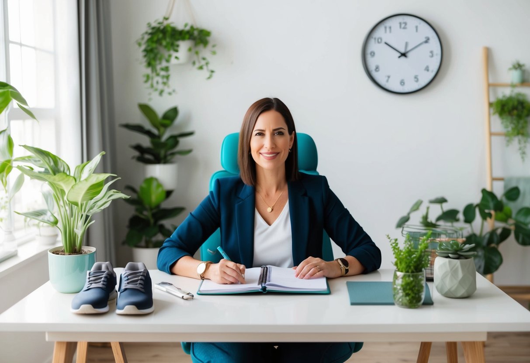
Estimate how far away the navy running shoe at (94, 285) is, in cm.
134.0
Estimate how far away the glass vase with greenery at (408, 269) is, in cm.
133.2
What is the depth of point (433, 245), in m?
1.580
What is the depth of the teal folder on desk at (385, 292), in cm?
144.4
